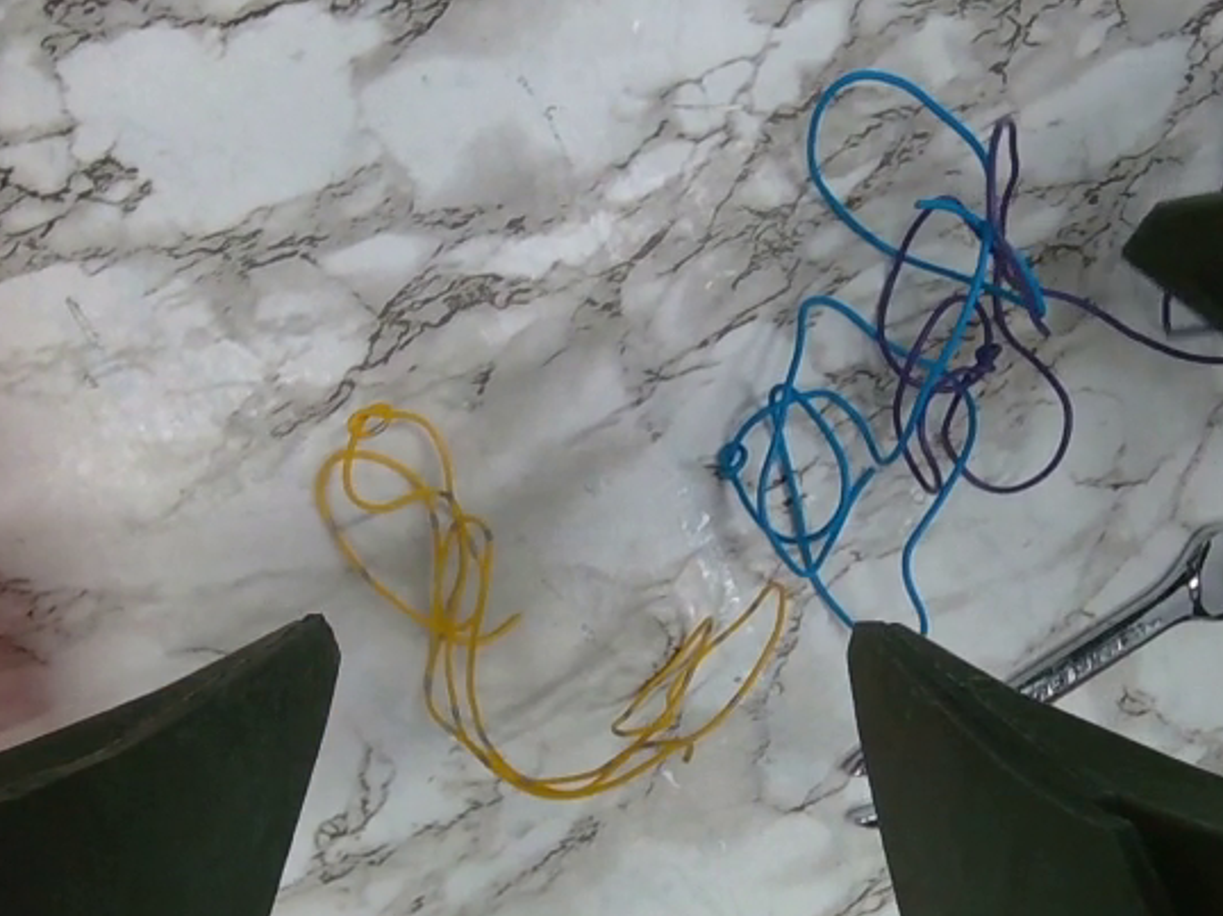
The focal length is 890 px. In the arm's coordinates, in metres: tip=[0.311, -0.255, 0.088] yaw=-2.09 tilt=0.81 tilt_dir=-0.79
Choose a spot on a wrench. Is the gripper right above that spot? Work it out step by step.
Wrench: at (1192, 592)
Going straight down, the gripper lands at: (533, 581)
Gap right in the image ≈ 0.198 m
Gap up in the image ≈ -0.012 m
Image right, in the arm's axes = (cos(yaw), sin(yaw)) = (cos(-2.09), sin(-2.09)) = (-0.496, -0.868)
Image up, in the arm's axes = (-sin(yaw), cos(yaw)) = (0.868, -0.496)
Move = gap right * image right + gap up * image up = 0.198 * (-0.496, -0.868) + (-0.012) * (0.868, -0.496) = (-0.109, -0.166) m
New position = tip + move = (0.311, -0.255) + (-0.109, -0.166) = (0.202, -0.421) m
Distance to move = sqrt((-0.109)^2 + (-0.166)^2) = 0.199 m
Lined up (within 0.02 m)? 0.199 >= 0.02, so no
